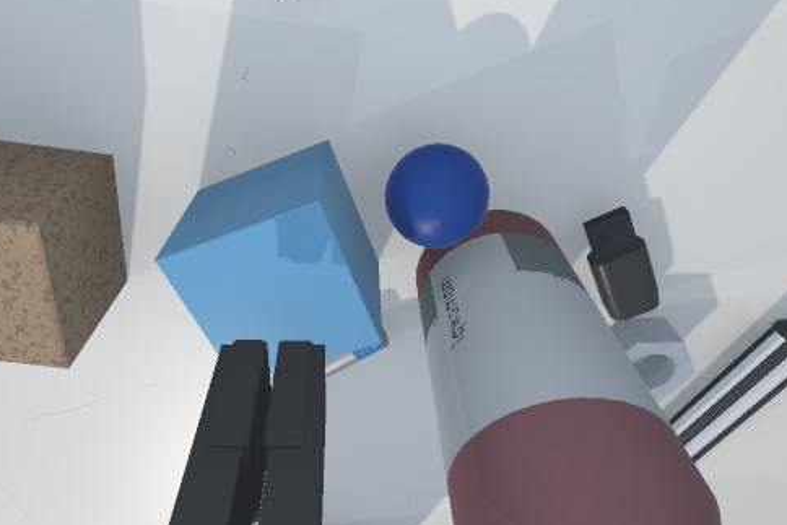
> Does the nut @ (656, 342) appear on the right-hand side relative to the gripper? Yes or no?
Yes.
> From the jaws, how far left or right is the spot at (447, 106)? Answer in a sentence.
The arm's lateral step to align the jaws with the spot at (447, 106) is 4.3 centimeters to the right.
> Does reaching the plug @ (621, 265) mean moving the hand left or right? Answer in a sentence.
Aligning the TCP with the plug @ (621, 265) requires a shift to the right.
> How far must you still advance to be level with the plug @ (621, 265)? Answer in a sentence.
For the fingertips to be even with the plug @ (621, 265), the arm must advance 5.0 centimeters.
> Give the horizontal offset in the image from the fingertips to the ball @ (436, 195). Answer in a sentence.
The TCP must translate sideways to align with the ball @ (436, 195), by 3.8 centimeters to the right.
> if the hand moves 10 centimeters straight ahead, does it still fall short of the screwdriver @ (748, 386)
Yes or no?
No.
